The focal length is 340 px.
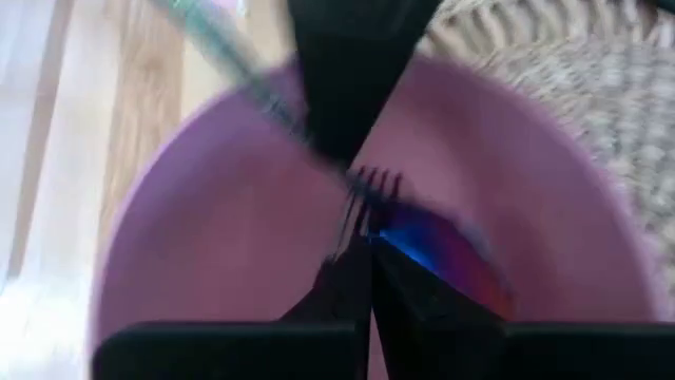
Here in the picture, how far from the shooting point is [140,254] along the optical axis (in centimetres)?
11.1

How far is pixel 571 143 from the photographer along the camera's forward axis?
0.290 feet

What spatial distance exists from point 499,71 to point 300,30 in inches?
5.87

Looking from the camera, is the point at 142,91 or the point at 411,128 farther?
the point at 142,91

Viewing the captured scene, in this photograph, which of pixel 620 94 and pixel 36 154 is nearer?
pixel 620 94

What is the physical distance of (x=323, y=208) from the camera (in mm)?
159

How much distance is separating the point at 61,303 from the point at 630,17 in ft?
1.12

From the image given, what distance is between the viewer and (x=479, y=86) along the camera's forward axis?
98mm

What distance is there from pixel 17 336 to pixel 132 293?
0.450 ft

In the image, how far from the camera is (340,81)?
7.8 cm

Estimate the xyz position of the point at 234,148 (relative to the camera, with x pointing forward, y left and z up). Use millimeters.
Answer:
(129, 39, 16)

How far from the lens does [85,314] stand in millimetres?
179

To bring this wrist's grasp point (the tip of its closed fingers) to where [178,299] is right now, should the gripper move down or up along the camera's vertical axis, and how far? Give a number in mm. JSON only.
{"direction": "down", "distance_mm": 20}

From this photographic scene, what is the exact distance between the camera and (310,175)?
15.3 cm

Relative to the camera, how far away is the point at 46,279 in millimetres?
190

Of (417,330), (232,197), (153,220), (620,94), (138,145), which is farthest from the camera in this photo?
(138,145)

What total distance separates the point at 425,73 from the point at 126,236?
0.350ft

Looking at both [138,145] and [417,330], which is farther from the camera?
[138,145]

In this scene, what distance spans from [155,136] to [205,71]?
5.3cm

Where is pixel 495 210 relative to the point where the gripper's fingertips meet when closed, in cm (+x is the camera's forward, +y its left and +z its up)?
(1.1, -4.5, 1.1)

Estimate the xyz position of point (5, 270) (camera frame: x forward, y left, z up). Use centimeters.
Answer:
(19.6, 19.2, -4.6)

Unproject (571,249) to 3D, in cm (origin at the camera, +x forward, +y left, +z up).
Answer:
(9.5, -6.5, -1.7)

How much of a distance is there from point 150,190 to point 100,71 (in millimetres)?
182

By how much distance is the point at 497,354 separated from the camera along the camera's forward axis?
0.04 meters

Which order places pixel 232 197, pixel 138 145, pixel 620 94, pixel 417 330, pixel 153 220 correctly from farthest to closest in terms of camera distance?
pixel 138 145
pixel 620 94
pixel 232 197
pixel 153 220
pixel 417 330

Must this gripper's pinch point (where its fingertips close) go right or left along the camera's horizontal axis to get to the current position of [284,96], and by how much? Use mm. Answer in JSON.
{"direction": "left", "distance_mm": 29}

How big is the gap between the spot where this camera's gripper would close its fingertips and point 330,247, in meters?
0.05
